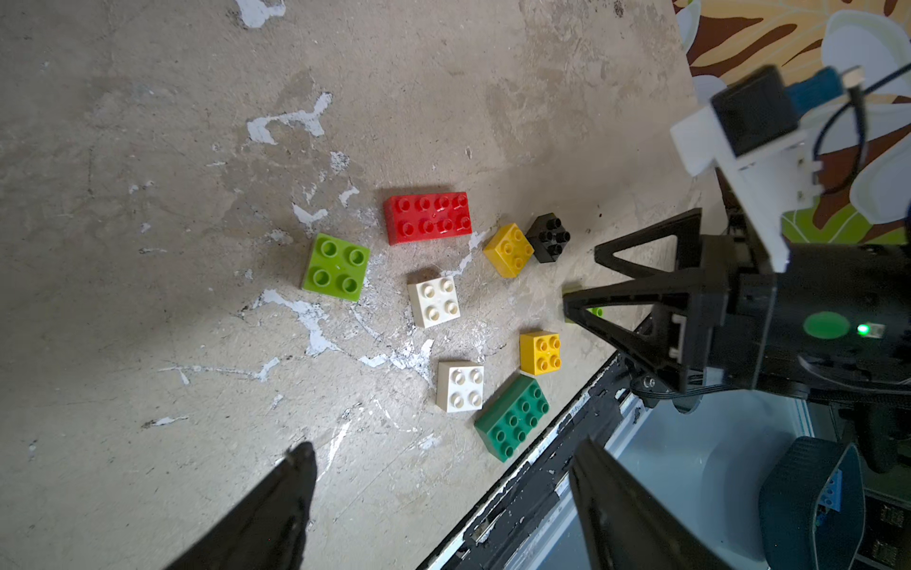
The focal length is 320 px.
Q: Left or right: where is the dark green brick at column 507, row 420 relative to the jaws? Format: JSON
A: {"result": "right"}
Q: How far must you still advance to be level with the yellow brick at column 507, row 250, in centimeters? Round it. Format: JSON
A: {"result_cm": 19}
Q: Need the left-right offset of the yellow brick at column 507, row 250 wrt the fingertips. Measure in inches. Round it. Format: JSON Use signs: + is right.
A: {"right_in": 2}
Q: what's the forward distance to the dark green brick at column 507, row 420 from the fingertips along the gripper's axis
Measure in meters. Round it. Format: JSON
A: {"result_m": 0.13}
